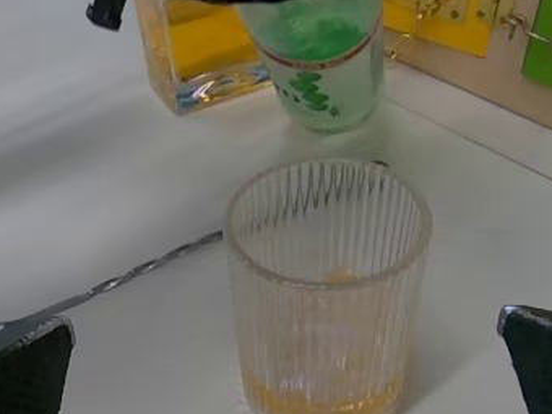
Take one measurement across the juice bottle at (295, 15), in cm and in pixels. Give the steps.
Actual span ≈ 7.2 cm
Edges: (245, 24), (381, 0)
Apparent span = √((381 − 245)² + (24 − 0)²) = 138 px
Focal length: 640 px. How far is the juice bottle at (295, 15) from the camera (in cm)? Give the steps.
Distance from the camera = focal length × actual span ÷ apparent span = 640 × 7.2 ÷ 138 = 33.4 cm
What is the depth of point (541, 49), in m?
0.366
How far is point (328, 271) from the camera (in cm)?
26.0
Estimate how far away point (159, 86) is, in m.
0.451
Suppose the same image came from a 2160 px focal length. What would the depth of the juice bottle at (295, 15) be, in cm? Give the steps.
Distance from the camera = focal length × actual span ÷ apparent span = 2160 × 7.2 ÷ 138 = 112.7 cm
